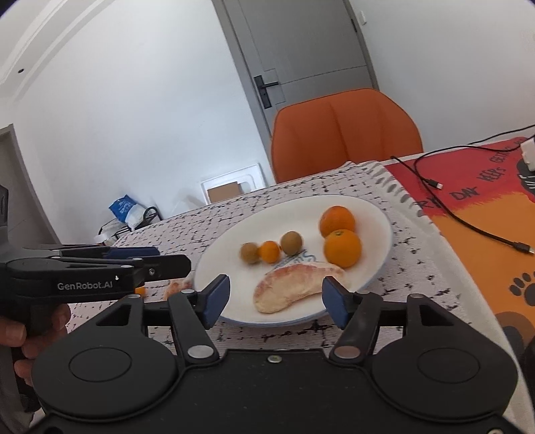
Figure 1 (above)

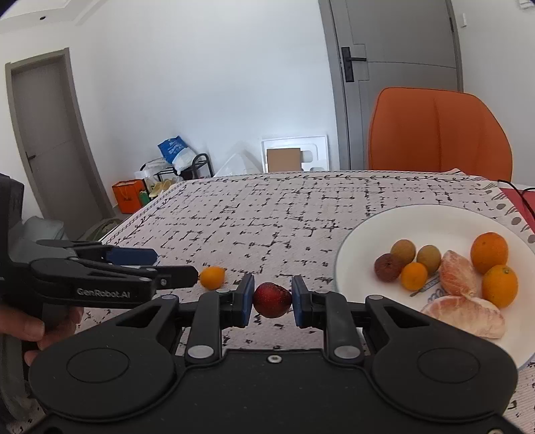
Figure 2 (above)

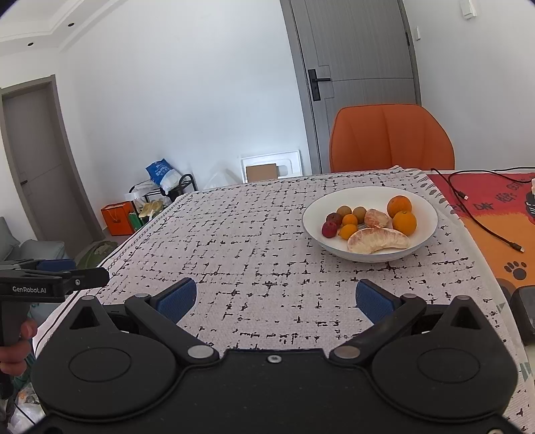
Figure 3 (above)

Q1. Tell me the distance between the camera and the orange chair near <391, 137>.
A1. Around 0.80 m

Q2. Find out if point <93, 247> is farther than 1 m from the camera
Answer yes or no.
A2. Yes

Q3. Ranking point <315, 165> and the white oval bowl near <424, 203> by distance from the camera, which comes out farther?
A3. Point <315, 165>

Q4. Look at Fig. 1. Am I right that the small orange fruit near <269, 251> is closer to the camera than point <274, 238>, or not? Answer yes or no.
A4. Yes

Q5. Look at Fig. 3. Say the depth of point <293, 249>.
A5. Around 0.36 m

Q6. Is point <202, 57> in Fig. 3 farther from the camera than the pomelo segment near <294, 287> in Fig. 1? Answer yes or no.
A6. Yes

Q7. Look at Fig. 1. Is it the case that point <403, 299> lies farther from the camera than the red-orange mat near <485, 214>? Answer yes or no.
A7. No

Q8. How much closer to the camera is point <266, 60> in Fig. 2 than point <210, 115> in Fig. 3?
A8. 0.39 m

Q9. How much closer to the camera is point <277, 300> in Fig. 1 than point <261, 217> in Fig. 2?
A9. 0.13 m

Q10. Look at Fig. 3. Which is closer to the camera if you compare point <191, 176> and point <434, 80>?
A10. Point <434, 80>

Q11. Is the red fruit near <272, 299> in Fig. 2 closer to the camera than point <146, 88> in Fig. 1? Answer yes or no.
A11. Yes

